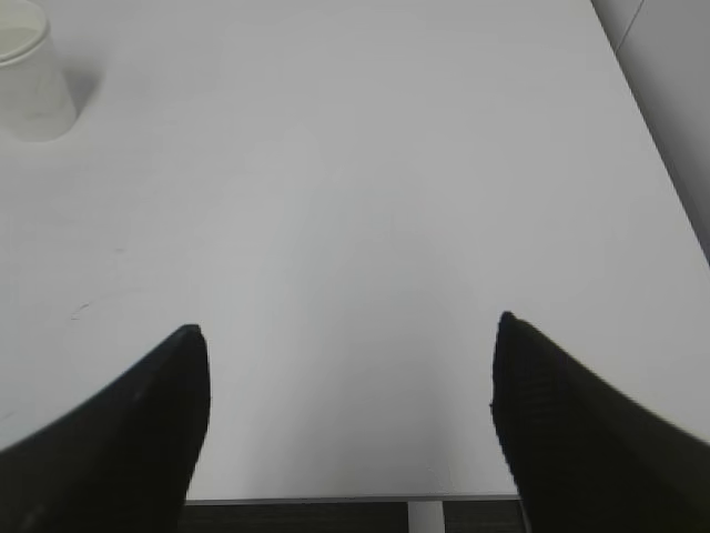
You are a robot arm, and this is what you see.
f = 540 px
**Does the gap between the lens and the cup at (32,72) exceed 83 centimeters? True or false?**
False.

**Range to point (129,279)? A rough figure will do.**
38 centimeters.

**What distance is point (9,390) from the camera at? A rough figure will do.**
33 centimeters.

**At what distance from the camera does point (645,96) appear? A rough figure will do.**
54 centimeters.

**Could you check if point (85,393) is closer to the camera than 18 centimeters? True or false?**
False.

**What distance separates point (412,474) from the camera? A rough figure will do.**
33 centimeters.

